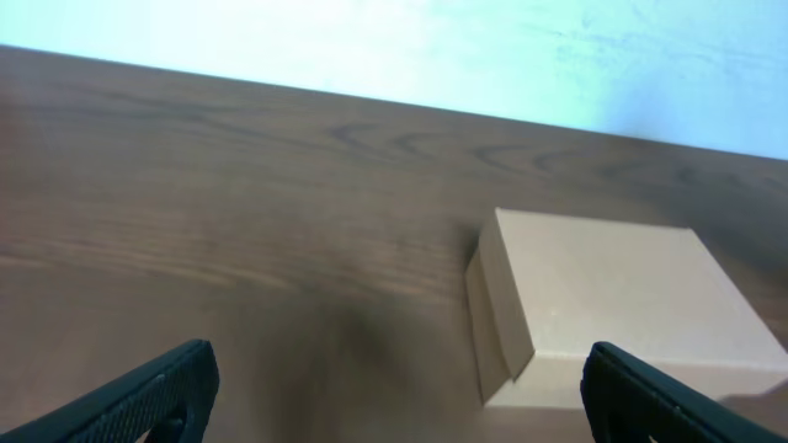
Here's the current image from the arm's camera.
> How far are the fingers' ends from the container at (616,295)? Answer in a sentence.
The straight-line distance between the gripper tips and the container at (616,295) is 25.5 centimetres.
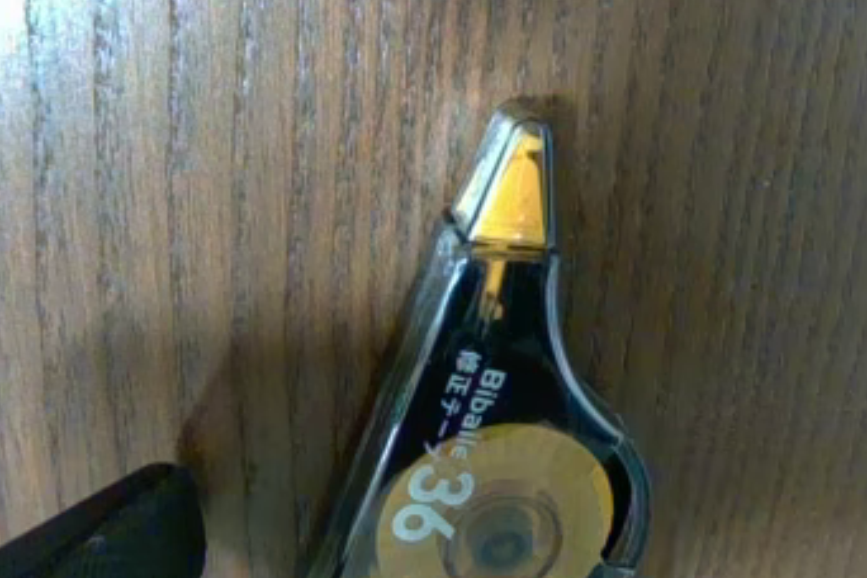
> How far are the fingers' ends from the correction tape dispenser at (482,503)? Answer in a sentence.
The straight-line distance between the gripper tips and the correction tape dispenser at (482,503) is 0.6 centimetres.
